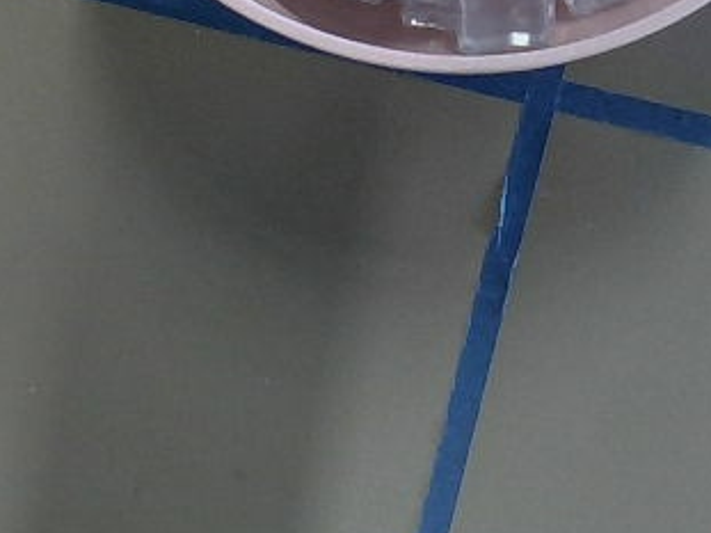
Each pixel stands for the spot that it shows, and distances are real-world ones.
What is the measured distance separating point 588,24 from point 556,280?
95 millimetres

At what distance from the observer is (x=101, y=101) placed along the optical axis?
339mm

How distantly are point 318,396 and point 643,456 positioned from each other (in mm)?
104

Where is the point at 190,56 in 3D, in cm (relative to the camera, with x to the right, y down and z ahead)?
(-5.1, -6.6, 33.7)

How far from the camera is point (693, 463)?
0.326 metres

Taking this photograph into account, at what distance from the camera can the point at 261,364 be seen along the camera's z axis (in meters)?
0.337

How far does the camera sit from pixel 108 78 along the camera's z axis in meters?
0.339

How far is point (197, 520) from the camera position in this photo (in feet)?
1.112

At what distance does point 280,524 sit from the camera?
33.7cm

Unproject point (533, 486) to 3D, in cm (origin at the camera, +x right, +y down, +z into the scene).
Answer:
(5.6, 6.9, 33.0)

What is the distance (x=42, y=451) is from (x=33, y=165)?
0.296ft

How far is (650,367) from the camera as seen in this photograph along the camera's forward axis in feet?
1.073

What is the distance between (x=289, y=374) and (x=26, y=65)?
0.127 metres

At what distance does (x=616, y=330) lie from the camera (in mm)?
328

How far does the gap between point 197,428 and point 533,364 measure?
0.354ft

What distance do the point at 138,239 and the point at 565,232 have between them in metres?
0.135

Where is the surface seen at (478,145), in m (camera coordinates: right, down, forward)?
(0.039, -0.038, 0.330)

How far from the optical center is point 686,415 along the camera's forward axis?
1.071ft
